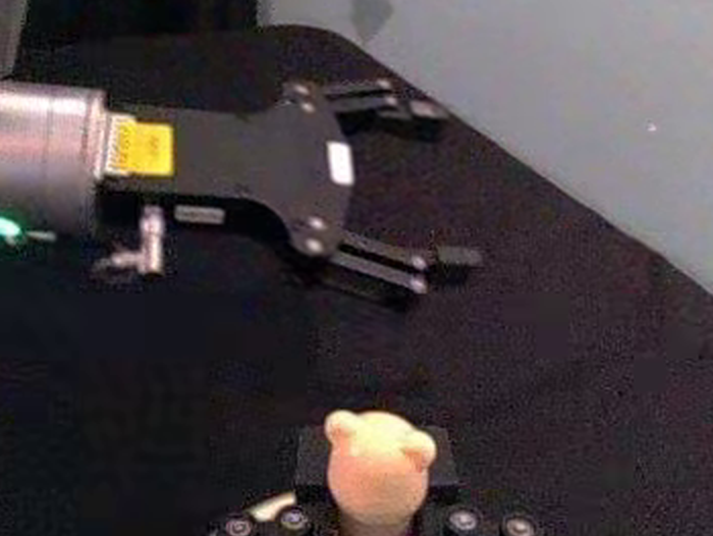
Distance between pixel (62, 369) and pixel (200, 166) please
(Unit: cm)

approx. 14.8 centimeters

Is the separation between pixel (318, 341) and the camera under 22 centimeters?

no

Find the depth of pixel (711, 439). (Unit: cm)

approx. 40.8 centimeters

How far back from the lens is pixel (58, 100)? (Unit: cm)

approx. 28.8 centimeters

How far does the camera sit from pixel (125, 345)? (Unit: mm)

approx. 410 millimeters

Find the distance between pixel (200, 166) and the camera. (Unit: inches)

approx. 12.0 inches

